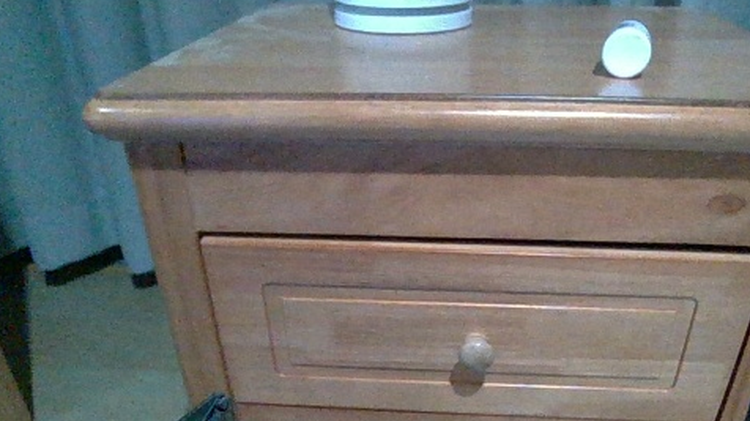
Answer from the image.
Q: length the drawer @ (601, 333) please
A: 37.4 centimetres.
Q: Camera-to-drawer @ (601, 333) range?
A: 44.1 centimetres.
